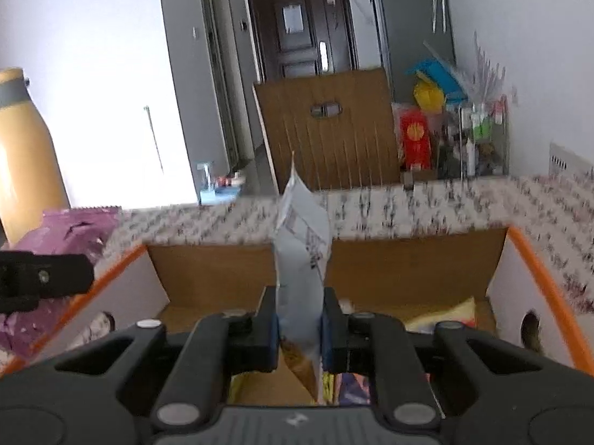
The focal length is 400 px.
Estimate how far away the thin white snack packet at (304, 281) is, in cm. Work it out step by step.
Physical size: about 1.3 cm
Edge pixels: (277, 279), (323, 283)
Size in the image = sqrt((323 - 277)^2 + (283 - 279)^2) = 46 px
Depth = focal length * physical size / size in the image = 400 * 1.3 / 46 = 11.3 cm
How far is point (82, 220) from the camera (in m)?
0.176
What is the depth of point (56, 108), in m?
2.735
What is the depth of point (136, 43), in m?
2.498
